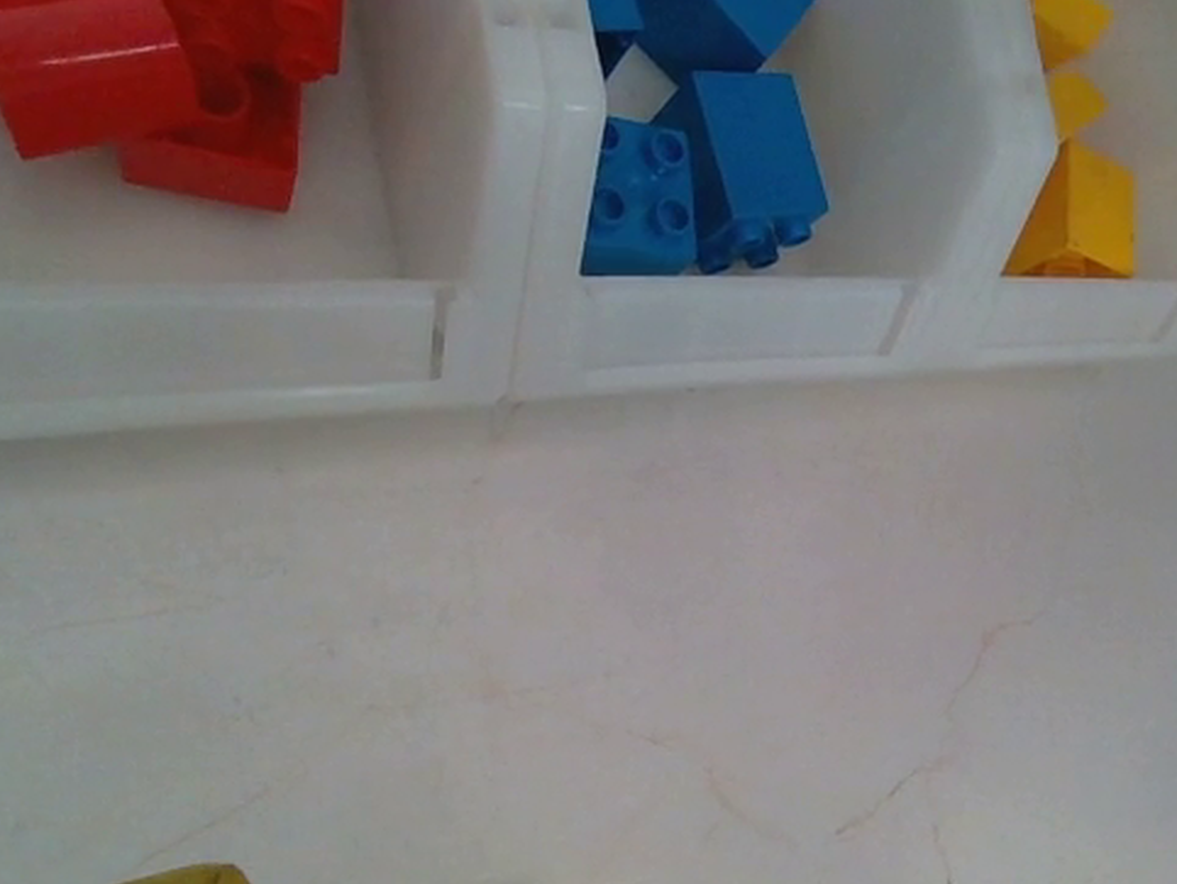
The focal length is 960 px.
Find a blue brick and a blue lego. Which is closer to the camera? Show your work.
Blue brick: at (643, 196), depth: about 21.5 cm
Blue lego: at (763, 201), depth: about 24.0 cm
Comparison: 21.5 < 24.0
Closer to the camera: blue brick
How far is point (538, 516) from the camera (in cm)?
23.8
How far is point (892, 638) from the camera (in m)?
0.29
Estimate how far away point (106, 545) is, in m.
0.19
